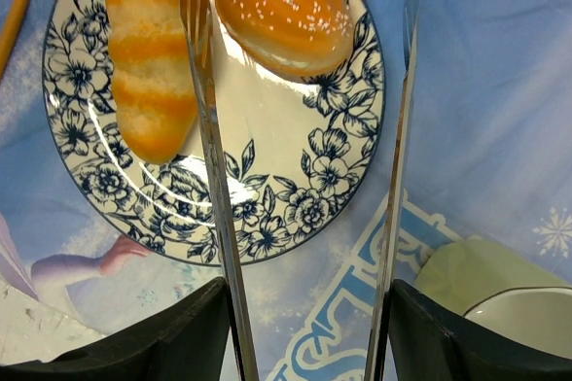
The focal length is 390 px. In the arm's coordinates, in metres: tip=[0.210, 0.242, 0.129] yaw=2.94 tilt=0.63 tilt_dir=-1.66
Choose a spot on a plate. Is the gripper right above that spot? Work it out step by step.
Plate: at (291, 209)
Going straight down, the gripper lands at: (322, 228)
Offset right in the image ≈ -0.023 m
Offset up in the image ≈ 0.011 m
Image right, in the arm's axes = (cos(yaw), sin(yaw)) = (cos(2.94), sin(2.94)) = (-0.980, 0.200)
Image up, in the arm's axes = (-sin(yaw), cos(yaw)) = (-0.200, -0.980)
Move = offset right · image right + offset up · image up = -0.023 · (-0.980, 0.200) + 0.011 · (-0.200, -0.980) = (0.020, -0.015) m
New position = tip + move = (0.210, 0.242) + (0.020, -0.015) = (0.230, 0.227) m
Distance to move = √(0.020² + (-0.015)²) = 0.025 m
Lined up (within 0.02 m)? 0.025 ≥ 0.02, so no
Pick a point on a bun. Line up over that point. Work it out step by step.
Bun: at (286, 29)
Going straight down, the gripper lands at: (322, 228)
Offset right in the image ≈ -0.017 m
Offset up in the image ≈ 0.111 m
Image right, in the arm's axes = (cos(yaw), sin(yaw)) = (cos(2.94), sin(2.94)) = (-0.980, 0.200)
Image up, in the arm's axes = (-sin(yaw), cos(yaw)) = (-0.200, -0.980)
Move = offset right · image right + offset up · image up = -0.017 · (-0.980, 0.200) + 0.111 · (-0.200, -0.980) = (-0.006, -0.112) m
New position = tip + move = (0.210, 0.242) + (-0.006, -0.112) = (0.204, 0.130) m
Distance to move = √((-0.006)² + (-0.112)²) = 0.112 m
Lined up before the move (within 0.02 m)? 0.112 ≥ 0.02, so no
